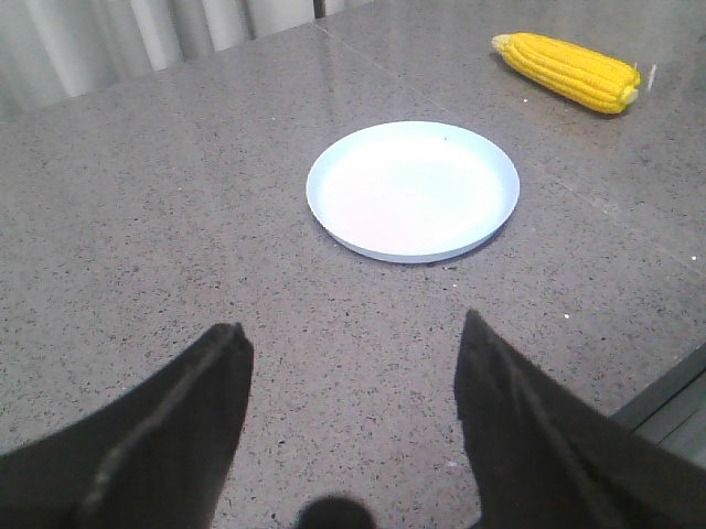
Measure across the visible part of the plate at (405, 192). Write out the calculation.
True size ≈ 17.9 cm
Opposite edges: (307, 192), (519, 192)
Size in pixels = 519 − 307 = 212 px
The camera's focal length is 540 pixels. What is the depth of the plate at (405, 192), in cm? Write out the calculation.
Distance = focal length × true size ÷ size in pixels = 540 × 17.9 ÷ 212 = 45.6 cm
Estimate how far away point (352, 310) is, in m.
0.397
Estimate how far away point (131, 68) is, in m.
0.709
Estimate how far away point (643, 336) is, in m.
0.364
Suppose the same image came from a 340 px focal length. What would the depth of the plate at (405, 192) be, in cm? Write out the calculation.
Distance = focal length × true size ÷ size in pixels = 340 × 17.9 ÷ 212 = 28.7 cm
